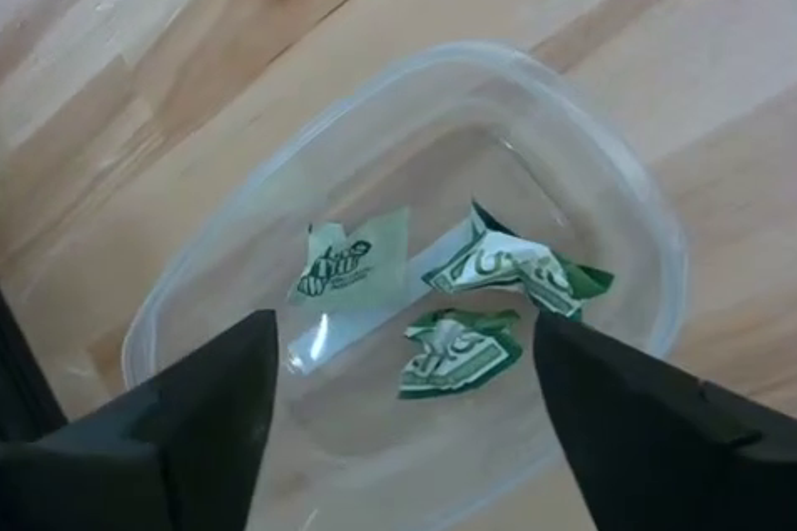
**Which direction and how far sideways to align the fingertips with the green-and-white Stevia packet at column 351, row 278?**
Left: 1.3 centimetres

**Approach-axis distance from fingertips to the green-and-white Stevia packet at column 351, row 278, please.**
7.2 centimetres

